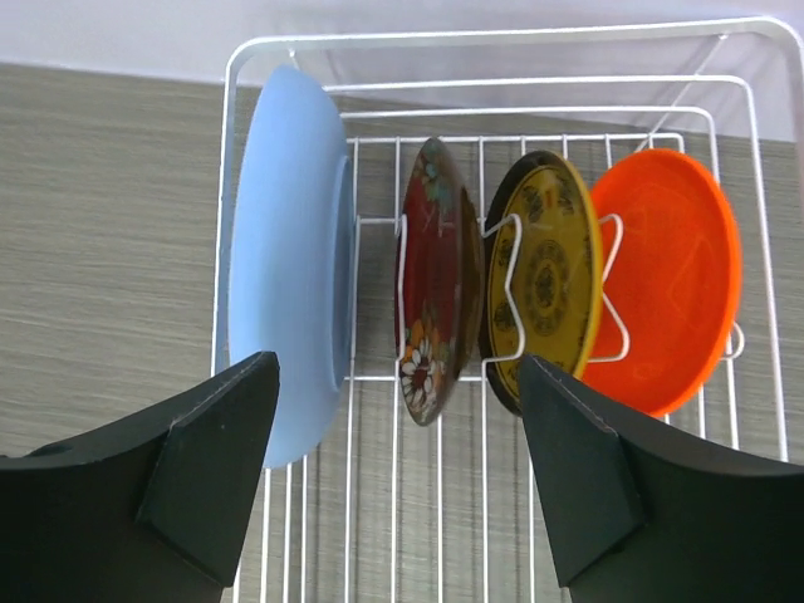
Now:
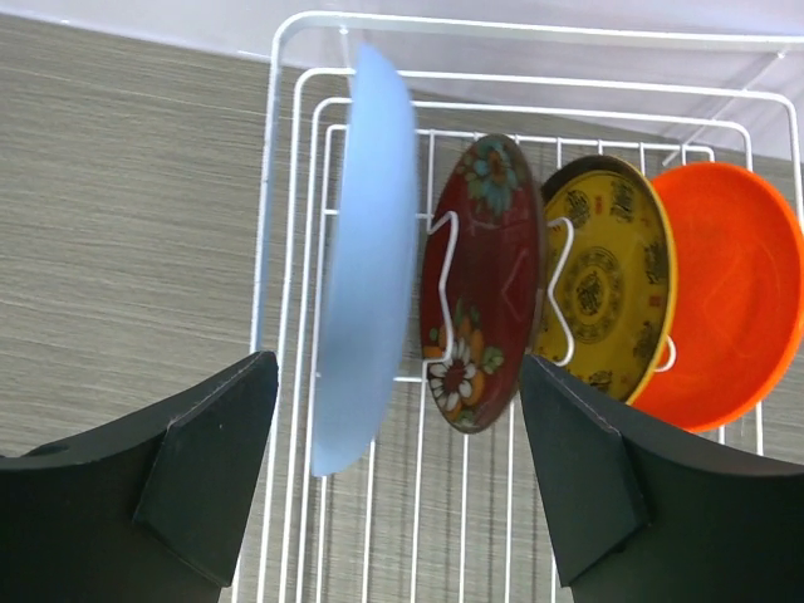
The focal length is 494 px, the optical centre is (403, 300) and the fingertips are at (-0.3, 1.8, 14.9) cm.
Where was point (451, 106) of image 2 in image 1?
[416, 113]
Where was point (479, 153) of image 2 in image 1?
[426, 157]
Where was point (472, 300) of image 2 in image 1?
[432, 299]
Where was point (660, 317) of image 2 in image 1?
[592, 305]
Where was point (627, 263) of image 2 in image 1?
[572, 254]
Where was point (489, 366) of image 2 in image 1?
[442, 361]
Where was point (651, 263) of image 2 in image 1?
[588, 253]
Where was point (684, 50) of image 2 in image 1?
[627, 41]
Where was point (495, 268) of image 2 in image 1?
[448, 266]
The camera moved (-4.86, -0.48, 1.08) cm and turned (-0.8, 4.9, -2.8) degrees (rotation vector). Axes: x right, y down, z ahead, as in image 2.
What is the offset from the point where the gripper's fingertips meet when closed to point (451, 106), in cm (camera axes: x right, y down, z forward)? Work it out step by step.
In image 1: (416, 113)
Lens distortion: small
With the camera's turn undone = (416, 113) rotated by (0.8, -4.9, 2.8) degrees = (383, 105)
Disparity in x = 383 - 451 = -68 px
Pixels from centre = 383 - 403 = -20 px
Depth = (focal length * move right - pixels from centre * move ahead) / disparity = (494 * (-4.86) - (-20) * 1.08) / (-68) = (-2400.84 - (-21.6)) / (-68) = -2379.24 / (-68) = 35.0 cm
Right of the camera ~ 3.4 cm
Down from the camera ~ -13.9 cm
Offset = (right, down, depth) - fingertips = (3.4, -13.9, 35.0) - (-0.3, 1.8, 14.9) = (3.7, -15.7, 20.1) cm
If I closed now, would that point be between the fingertips? no
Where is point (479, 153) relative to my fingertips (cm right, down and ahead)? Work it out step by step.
In image 1: (426, 157)
Lens distortion: small
With the camera's turn undone = (426, 157) rotated by (0.8, -4.9, 2.8) degrees = (391, 150)
Disparity in x = 391 - 479 = -88 px
Pixels from centre = 391 - 403 = -12 px
Depth = (focal length * move right - pixels from centre * move ahead) / disparity = (494 * (-4.86) - (-12) * 1.08) / (-88) = (-2400.84 - (-12.96)) / (-88) = -2387.88 / (-88) = 27.1 cm
Right of the camera = (x - centre x) * depth / focal length = (479 - 403) * 27.1 / 494 = 4.2 cm
Down from the camera = (y - centre y) * depth / focal length = (153 - 300) * 27.1 / 494 = -8.1 cm
Offset = (right, down, depth) - fingertips = (4.2, -8.1, 27.1) - (-0.3, 1.8, 14.9) = (4.5, -9.9, 12.2) cm
If I closed now, would that point be between the fingertips? no
